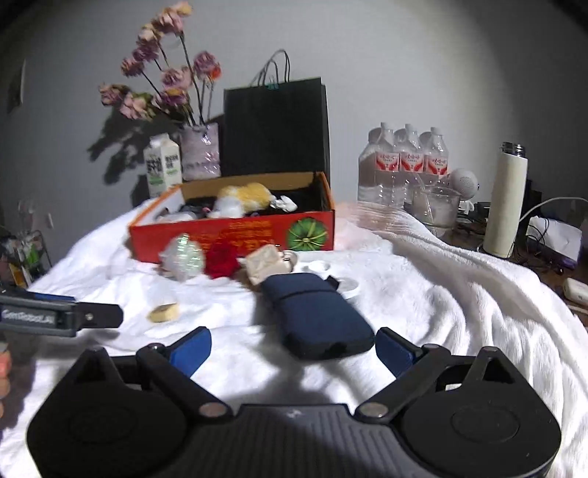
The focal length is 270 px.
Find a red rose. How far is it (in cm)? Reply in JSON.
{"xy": [221, 256], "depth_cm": 36.6}
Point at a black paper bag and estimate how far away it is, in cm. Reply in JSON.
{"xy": [276, 127], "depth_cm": 57.1}
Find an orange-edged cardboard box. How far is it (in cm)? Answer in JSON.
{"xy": [311, 229], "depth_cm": 37.4}
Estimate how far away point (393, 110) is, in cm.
57.0
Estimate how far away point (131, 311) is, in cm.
28.7
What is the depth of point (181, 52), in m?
0.593
